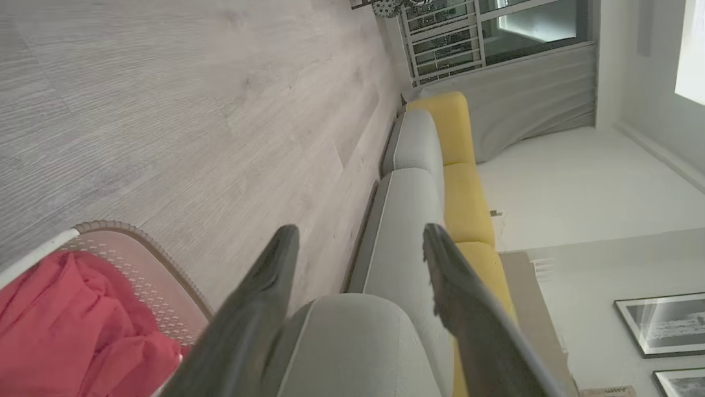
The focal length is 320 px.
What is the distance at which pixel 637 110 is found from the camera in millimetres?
3123

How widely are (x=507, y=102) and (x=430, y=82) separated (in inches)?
35.69

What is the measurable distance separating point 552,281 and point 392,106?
200.5 cm

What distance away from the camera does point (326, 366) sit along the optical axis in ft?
2.03

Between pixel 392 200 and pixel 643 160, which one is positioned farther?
pixel 643 160

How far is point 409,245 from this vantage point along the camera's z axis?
4.225ft

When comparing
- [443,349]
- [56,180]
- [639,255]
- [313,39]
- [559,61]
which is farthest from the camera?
[559,61]

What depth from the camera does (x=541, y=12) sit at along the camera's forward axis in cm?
334.8

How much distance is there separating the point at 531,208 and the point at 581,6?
2458 millimetres

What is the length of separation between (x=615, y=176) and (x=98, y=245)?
358.6cm

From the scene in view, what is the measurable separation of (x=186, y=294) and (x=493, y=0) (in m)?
4.17

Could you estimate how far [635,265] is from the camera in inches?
88.94

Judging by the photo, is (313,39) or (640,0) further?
(640,0)

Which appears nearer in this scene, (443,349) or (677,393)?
(443,349)

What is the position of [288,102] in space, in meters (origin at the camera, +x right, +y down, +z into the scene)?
(-0.215, -0.323, 1.070)

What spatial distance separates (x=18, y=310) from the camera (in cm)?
28.6

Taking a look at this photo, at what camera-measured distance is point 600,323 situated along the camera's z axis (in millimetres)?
1990

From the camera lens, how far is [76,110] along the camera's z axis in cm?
46.3

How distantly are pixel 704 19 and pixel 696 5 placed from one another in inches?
5.34

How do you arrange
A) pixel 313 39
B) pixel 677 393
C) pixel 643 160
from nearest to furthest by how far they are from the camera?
pixel 313 39 → pixel 677 393 → pixel 643 160

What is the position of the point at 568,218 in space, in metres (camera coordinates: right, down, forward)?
(1.758, 0.164, 2.478)

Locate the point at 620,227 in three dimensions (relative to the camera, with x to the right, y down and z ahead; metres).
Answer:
(2.010, 0.215, 2.231)

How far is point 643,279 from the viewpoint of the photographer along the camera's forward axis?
84.83 inches
